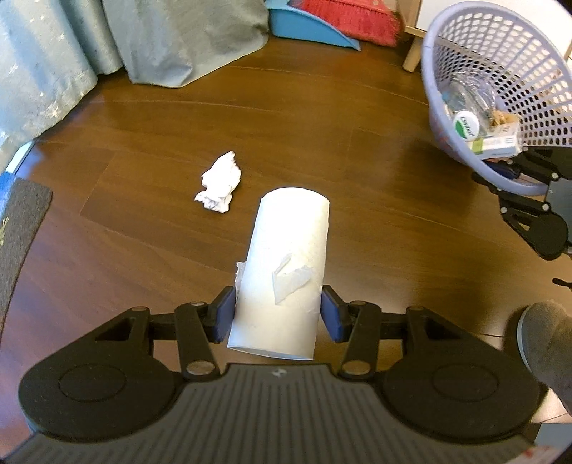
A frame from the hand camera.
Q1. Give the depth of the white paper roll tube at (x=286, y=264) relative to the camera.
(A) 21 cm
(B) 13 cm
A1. (B)

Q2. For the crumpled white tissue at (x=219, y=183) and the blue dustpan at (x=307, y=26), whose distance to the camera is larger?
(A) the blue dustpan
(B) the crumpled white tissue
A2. (A)

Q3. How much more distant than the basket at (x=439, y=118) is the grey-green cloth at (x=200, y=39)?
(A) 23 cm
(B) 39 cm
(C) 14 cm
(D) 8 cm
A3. (A)

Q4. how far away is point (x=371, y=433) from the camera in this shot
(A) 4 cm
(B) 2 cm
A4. (A)

